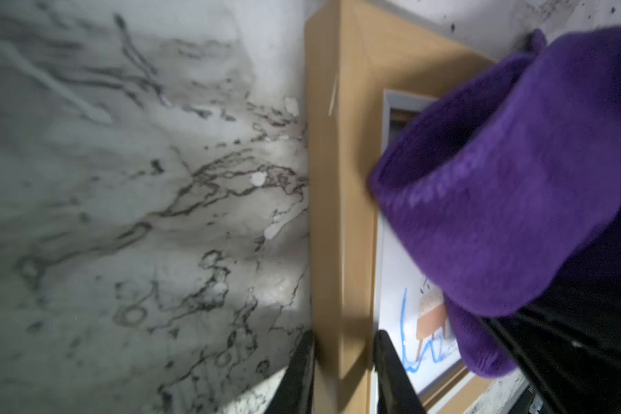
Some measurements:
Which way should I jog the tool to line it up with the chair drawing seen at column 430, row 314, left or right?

right

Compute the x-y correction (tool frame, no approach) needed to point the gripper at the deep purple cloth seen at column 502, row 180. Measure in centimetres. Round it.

4 to the right, 7 up

